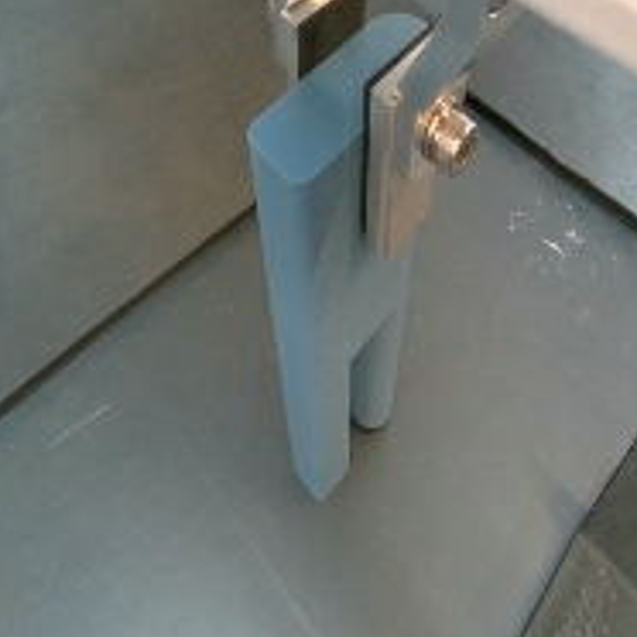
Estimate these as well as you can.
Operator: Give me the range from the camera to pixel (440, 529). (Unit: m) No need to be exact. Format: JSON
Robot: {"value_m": 0.23}
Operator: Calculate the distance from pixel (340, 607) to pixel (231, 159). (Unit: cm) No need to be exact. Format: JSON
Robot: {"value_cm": 18}
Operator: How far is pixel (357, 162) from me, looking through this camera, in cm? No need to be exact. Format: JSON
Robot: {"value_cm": 14}
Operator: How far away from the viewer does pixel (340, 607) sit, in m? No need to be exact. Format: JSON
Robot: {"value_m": 0.22}
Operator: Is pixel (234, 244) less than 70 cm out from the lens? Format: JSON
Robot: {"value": true}
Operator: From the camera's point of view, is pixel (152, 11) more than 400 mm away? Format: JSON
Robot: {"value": false}
